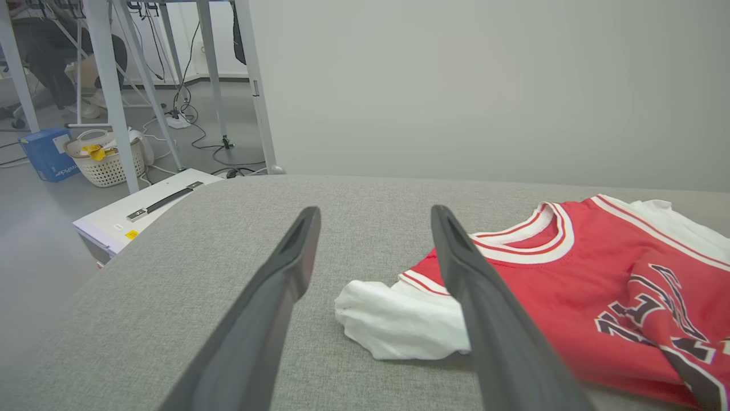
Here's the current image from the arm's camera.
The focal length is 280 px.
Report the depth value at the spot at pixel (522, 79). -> 515 mm.
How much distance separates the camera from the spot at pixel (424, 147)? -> 612 mm.
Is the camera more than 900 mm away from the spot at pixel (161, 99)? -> Yes.
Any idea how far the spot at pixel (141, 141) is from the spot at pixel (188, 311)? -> 1143 mm.
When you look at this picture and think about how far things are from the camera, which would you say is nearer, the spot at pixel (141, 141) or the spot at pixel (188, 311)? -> The spot at pixel (188, 311).
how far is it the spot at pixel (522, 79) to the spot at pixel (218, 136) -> 1383 mm.
